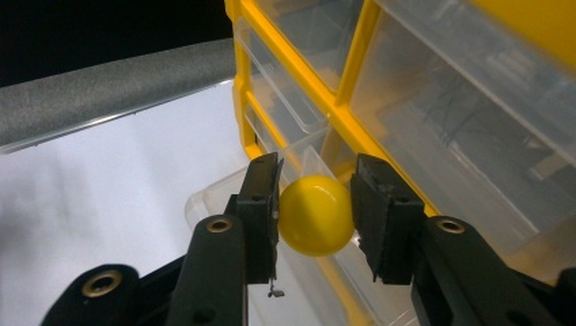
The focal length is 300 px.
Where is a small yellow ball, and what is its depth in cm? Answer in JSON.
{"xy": [315, 215], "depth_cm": 8.5}
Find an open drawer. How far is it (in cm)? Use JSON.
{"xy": [218, 197], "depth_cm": 15.5}
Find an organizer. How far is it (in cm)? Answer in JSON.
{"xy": [353, 128], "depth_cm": 16.3}
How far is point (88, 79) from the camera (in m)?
1.245
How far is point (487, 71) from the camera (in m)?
0.078
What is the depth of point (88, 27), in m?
1.075
